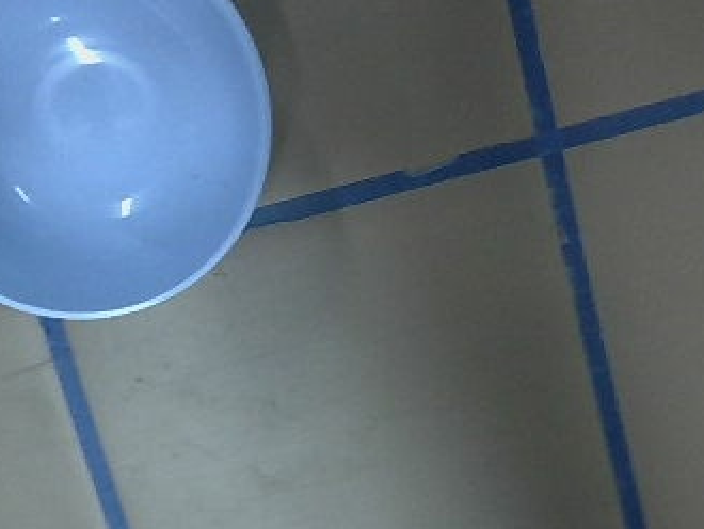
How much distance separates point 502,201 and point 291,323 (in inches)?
4.37

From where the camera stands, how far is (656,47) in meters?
0.456

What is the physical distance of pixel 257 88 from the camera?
1.231 feet

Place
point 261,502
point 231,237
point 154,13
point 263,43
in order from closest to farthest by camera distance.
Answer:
1. point 231,237
2. point 154,13
3. point 263,43
4. point 261,502

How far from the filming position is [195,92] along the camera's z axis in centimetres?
42.6

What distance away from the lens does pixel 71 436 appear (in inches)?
17.94

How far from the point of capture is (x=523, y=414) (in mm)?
476

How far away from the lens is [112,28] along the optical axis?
420mm

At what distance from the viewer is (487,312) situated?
1.531 ft

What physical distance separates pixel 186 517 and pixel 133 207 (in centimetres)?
15.2

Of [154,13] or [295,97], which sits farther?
[295,97]

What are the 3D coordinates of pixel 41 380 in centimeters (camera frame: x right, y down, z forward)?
(-14.5, 5.4, 45.0)

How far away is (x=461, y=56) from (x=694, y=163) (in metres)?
0.117

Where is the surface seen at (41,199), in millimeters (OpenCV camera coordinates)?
(-137, -29, 430)

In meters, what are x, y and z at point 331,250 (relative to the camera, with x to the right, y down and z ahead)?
(-0.010, -0.006, 0.455)

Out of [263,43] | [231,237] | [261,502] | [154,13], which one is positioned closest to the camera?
[231,237]

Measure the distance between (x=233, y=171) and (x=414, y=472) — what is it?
17.5 cm

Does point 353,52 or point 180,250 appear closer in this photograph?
point 180,250

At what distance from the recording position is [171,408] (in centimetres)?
45.9

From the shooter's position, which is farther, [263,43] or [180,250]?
[263,43]

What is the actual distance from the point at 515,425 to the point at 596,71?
0.545 ft

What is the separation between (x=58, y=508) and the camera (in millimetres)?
460

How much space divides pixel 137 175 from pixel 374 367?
0.141 m
